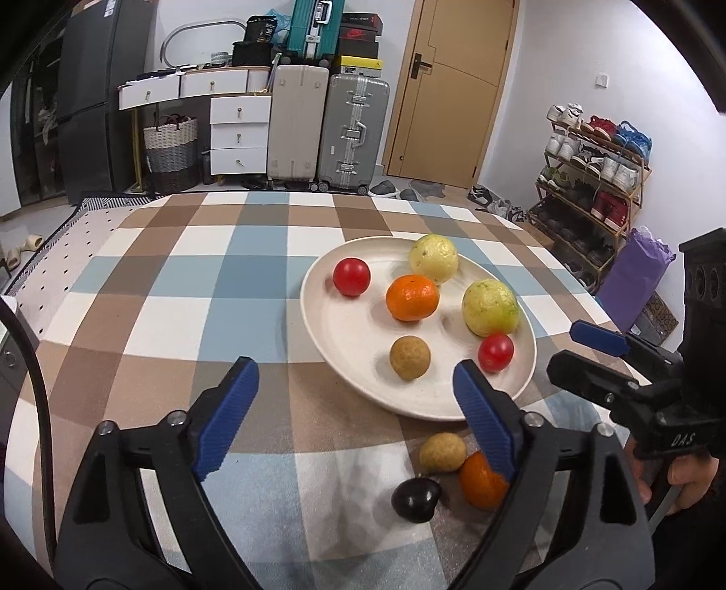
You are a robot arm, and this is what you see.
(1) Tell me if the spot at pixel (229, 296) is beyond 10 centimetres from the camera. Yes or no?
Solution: Yes
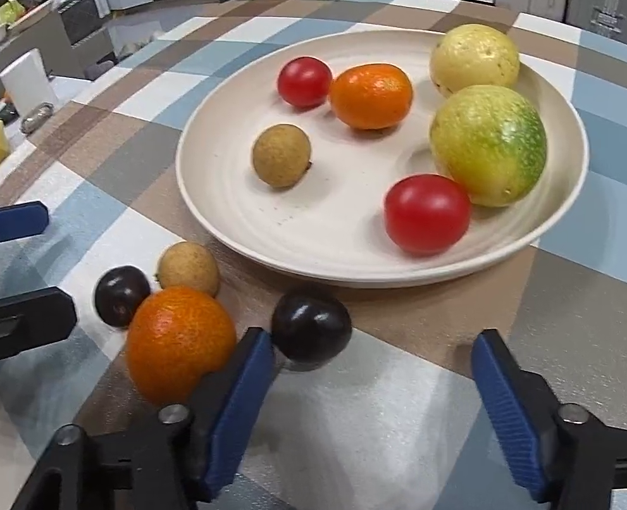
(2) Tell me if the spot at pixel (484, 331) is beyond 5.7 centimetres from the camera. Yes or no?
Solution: Yes
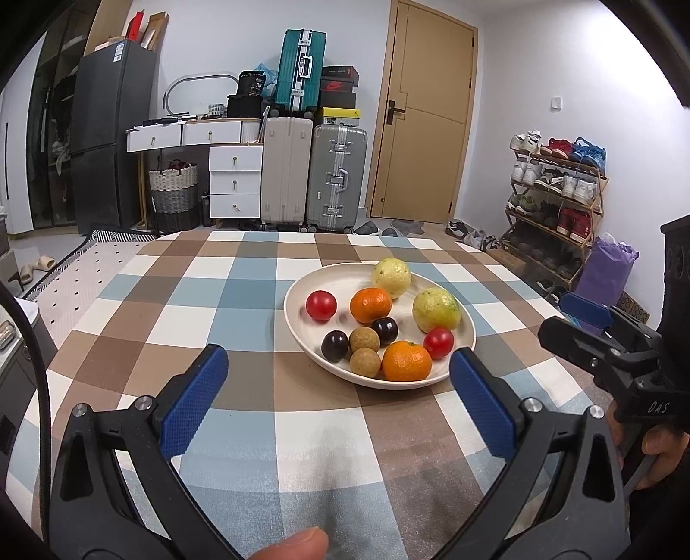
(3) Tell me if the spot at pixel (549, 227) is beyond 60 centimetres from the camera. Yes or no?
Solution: Yes
